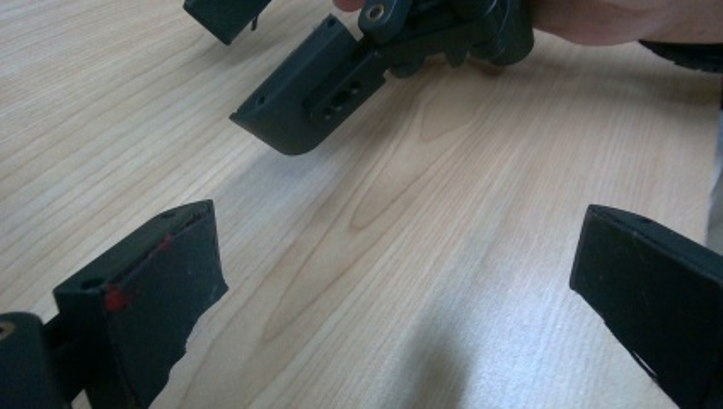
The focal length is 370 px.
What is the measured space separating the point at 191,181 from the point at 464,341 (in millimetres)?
118

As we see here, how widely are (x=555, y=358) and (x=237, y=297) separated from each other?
110 mm

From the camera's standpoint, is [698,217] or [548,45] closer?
[698,217]

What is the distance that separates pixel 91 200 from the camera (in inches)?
5.38

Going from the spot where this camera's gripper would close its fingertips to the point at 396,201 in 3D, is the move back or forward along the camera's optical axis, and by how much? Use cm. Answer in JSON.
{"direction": "forward", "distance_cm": 3.9}

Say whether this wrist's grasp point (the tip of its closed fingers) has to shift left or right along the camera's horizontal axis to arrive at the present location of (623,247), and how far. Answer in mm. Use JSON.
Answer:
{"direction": "right", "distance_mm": 44}

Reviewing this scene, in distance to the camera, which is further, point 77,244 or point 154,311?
point 77,244

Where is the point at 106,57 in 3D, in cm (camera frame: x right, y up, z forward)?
(-12.4, 7.2, 17.9)

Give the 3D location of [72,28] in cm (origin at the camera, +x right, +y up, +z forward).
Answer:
(-14.7, 9.0, 18.7)

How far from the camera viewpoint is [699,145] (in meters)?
0.20

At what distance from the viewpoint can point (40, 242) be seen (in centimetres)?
12.6

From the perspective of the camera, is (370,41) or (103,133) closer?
(370,41)

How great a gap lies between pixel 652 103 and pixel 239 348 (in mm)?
249

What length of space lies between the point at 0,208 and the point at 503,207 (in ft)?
0.63

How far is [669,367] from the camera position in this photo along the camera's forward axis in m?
0.07

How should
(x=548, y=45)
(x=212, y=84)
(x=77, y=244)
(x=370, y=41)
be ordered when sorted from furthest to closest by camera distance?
(x=548, y=45) → (x=212, y=84) → (x=77, y=244) → (x=370, y=41)

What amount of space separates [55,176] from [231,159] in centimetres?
6.5

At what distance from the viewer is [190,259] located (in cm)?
7.5

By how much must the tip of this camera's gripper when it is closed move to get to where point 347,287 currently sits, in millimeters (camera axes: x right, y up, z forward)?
(-15, -22, 17)

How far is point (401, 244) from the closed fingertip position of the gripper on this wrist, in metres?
0.03

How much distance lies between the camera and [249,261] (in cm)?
13.1

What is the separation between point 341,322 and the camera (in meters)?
0.12

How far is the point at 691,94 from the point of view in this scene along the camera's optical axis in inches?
8.66

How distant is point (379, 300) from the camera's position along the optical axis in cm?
12.9

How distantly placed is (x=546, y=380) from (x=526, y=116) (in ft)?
0.42

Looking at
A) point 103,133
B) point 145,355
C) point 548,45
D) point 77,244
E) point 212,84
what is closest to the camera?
point 145,355

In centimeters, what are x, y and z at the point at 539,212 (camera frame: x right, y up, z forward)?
(7.7, -0.3, 15.9)
